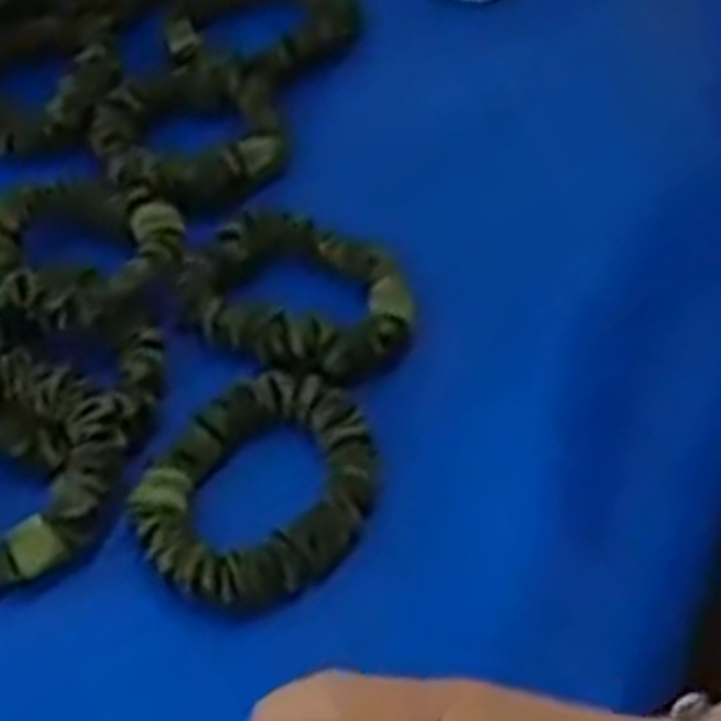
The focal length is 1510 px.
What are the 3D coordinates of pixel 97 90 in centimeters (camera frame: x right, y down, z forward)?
(-9.0, -9.3, 51.1)

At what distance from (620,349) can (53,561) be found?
0.181 m

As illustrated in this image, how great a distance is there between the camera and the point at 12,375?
414 mm

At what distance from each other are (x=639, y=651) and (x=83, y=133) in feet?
0.795

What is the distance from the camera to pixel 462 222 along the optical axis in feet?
1.699

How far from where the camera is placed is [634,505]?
0.430 m

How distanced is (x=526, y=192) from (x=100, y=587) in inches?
8.08

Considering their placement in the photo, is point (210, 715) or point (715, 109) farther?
point (715, 109)

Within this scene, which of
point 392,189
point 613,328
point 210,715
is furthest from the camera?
point 392,189

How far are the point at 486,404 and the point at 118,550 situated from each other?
0.135 m

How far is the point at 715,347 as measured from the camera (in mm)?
445

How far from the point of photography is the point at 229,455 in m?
0.427

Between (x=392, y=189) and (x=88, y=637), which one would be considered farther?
(x=392, y=189)

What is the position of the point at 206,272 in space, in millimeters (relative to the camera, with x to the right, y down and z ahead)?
(-47, -27, 456)

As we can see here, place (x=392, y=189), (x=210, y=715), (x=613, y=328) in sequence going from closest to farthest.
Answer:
(x=210, y=715)
(x=613, y=328)
(x=392, y=189)

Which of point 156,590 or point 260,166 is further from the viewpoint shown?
point 260,166

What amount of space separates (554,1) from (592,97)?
0.060 m

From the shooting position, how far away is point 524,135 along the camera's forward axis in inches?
20.64

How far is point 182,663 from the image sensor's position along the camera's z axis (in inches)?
15.60

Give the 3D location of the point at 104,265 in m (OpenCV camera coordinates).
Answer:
(-0.080, -0.030, 0.466)

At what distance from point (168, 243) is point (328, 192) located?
0.108 m

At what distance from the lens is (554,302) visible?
486mm

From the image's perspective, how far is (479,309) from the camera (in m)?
0.499
